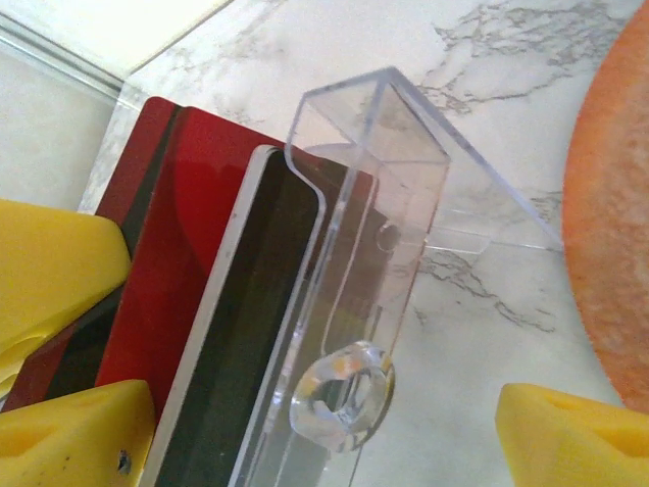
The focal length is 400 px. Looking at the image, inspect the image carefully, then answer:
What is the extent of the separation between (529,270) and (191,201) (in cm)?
10.7

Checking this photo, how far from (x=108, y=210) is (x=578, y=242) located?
0.13 meters

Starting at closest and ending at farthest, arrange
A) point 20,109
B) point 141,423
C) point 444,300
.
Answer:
point 141,423
point 444,300
point 20,109

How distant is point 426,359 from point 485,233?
5.1 cm

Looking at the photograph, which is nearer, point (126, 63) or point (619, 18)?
point (619, 18)

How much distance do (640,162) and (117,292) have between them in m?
0.14

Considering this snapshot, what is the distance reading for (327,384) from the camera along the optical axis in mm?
66

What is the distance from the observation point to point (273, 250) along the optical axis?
0.259ft

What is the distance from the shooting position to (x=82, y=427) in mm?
68

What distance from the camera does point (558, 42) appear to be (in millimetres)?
148

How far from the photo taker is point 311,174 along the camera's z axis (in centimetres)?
7.9

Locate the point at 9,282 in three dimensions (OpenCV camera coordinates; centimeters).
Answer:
(-5.8, 0.7, 7.4)

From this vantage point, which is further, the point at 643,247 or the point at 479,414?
the point at 479,414

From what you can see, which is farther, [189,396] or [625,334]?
[625,334]

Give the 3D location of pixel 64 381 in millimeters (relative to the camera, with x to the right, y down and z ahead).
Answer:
(-57, 30, 86)

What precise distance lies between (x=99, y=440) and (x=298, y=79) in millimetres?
245

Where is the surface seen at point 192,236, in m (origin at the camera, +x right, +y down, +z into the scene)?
(-0.031, -0.002, 0.095)

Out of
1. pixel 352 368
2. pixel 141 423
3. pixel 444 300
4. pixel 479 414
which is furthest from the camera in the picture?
pixel 444 300

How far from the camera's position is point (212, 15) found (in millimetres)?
430

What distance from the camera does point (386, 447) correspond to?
0.15m

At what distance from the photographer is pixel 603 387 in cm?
10.9

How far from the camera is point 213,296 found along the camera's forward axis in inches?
2.97
